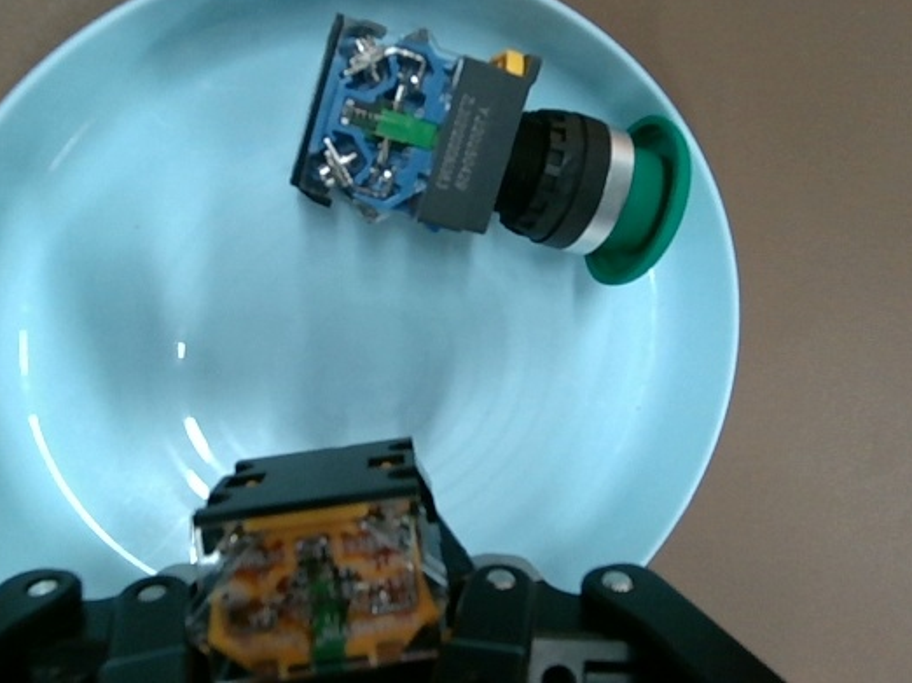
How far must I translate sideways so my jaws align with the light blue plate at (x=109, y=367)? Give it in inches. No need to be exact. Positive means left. +2
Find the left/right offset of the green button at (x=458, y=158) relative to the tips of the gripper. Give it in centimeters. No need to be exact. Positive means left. -2
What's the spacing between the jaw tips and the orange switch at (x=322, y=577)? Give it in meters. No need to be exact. 0.07
